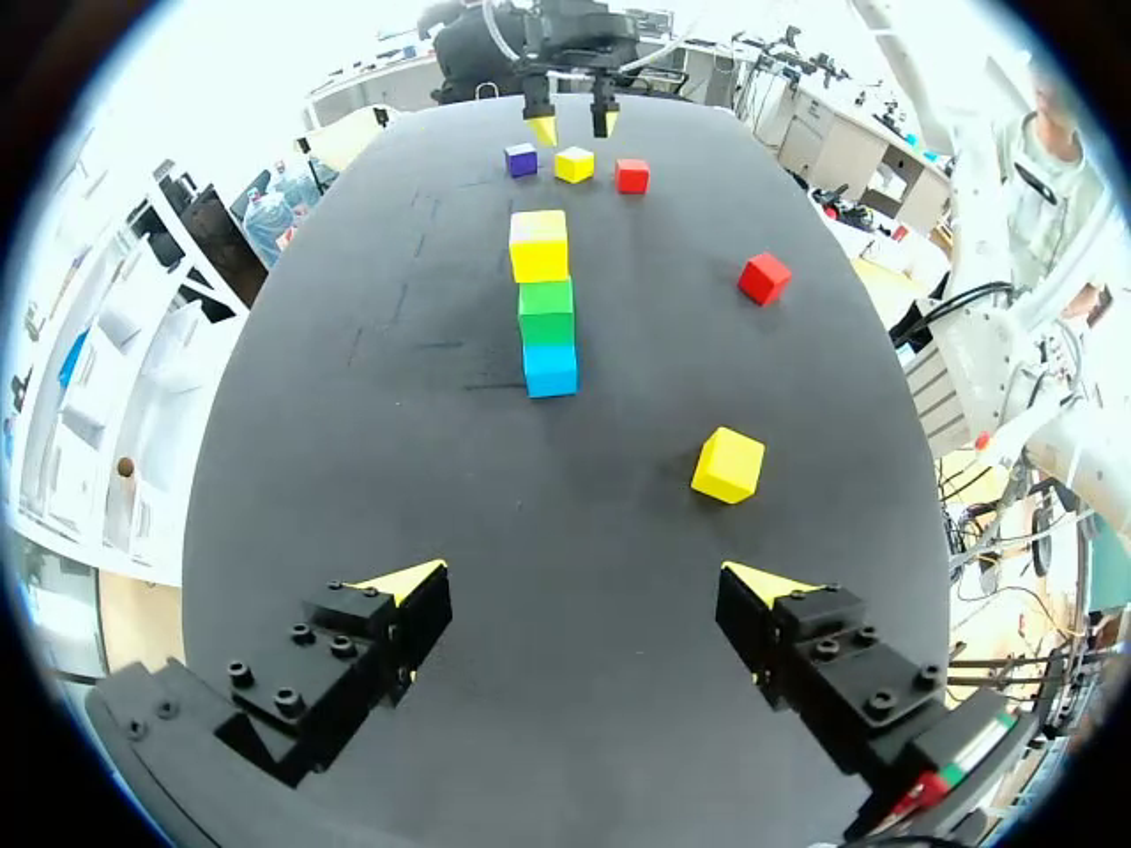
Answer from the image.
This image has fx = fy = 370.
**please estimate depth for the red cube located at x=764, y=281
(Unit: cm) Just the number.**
25.8

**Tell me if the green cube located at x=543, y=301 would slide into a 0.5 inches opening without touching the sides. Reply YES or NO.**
NO.

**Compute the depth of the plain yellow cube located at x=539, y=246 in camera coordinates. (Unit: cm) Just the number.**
17.4

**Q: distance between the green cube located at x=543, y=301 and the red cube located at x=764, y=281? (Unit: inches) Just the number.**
7.4

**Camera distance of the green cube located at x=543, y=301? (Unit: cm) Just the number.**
19.2

